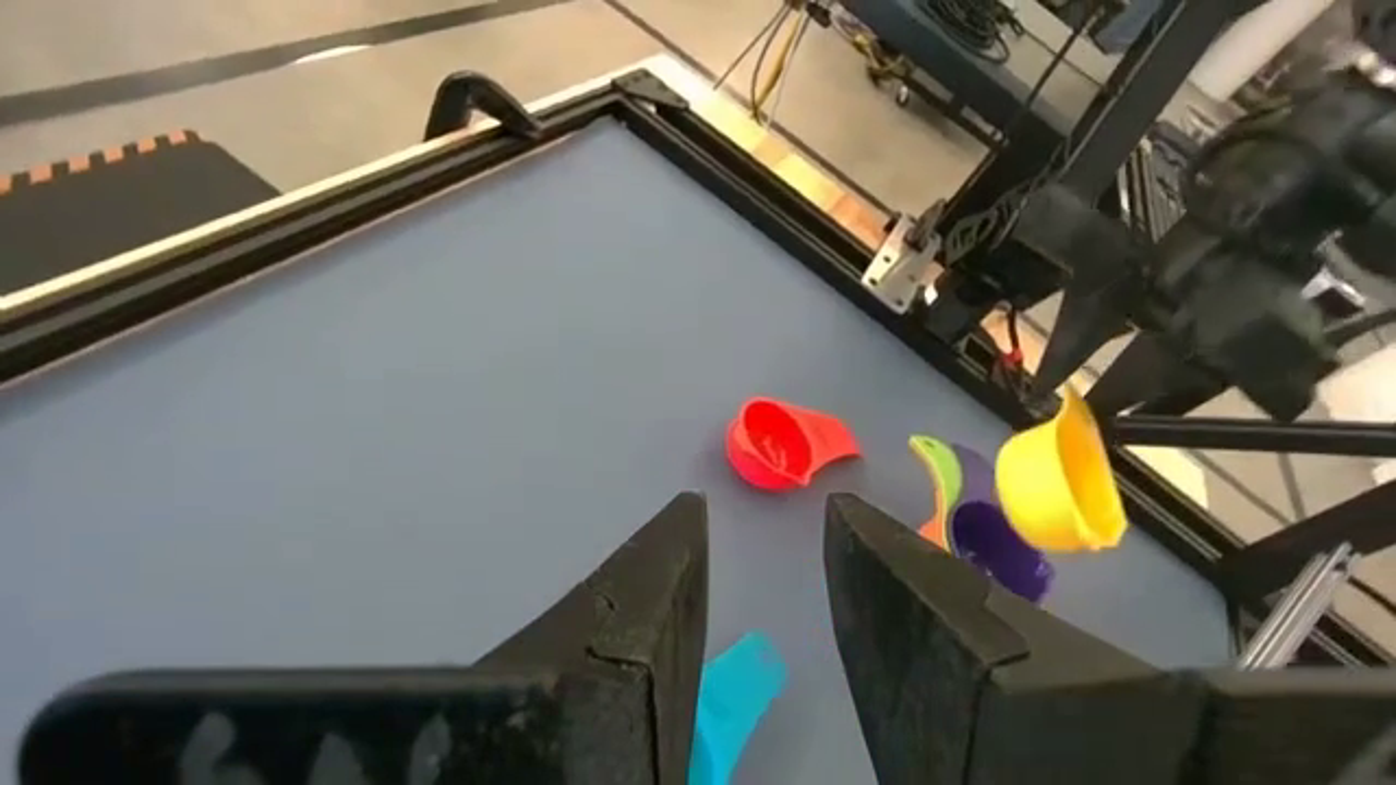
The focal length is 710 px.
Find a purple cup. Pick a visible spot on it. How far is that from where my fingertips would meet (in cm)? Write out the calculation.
Where the fingertips would meet: at (769, 523), depth ≈ 11.0 cm
Purple cup: at (987, 544), depth ≈ 44.6 cm
Forward = object depth − fingertip depth = 44.6 − 11.0 = 33.6 cm
Right of the fingertips ≈ 16.9 cm
Down from the fingertips ≈ 7.2 cm
Straight-line distance = √(forward² + right² + down²) = √(33.6² + 16.9² + 7.2²) = 38.3 cm
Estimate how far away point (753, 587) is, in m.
0.42
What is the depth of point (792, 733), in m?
0.37
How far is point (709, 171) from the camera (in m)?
0.66
